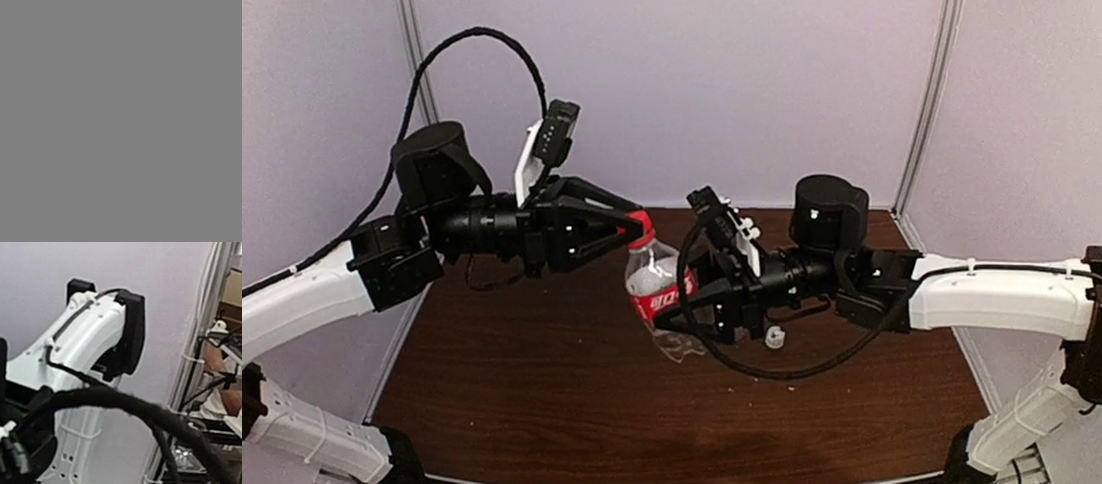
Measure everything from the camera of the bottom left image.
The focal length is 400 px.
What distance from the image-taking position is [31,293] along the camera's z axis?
68.6cm

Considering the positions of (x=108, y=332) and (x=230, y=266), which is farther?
(x=230, y=266)

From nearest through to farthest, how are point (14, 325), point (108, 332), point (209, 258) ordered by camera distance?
point (108, 332) < point (14, 325) < point (209, 258)

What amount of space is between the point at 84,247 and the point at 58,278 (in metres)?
0.072

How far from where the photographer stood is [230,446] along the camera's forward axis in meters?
1.356

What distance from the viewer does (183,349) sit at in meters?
0.800

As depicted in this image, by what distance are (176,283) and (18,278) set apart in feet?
0.960

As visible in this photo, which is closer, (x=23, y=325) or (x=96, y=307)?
(x=96, y=307)

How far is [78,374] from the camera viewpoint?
0.371 m

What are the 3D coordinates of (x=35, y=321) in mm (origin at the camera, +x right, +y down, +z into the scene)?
(-150, -74, 702)

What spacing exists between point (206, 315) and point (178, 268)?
10.6 cm

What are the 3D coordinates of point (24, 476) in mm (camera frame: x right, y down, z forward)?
(-32, 37, 127)

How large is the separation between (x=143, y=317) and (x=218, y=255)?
13.61 inches

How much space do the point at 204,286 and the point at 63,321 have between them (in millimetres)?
427

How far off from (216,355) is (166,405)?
0.147m

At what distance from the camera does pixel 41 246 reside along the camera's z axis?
0.666m

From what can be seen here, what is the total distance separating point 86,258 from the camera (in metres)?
0.695

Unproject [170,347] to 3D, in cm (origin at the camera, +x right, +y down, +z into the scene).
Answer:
(9.8, -3.0, 79.2)

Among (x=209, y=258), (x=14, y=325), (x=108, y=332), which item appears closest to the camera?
(x=108, y=332)

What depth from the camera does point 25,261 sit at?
2.186 feet

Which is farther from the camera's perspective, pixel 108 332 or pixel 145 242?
pixel 145 242

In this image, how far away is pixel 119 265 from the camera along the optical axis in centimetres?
71.5

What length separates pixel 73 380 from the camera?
368 mm
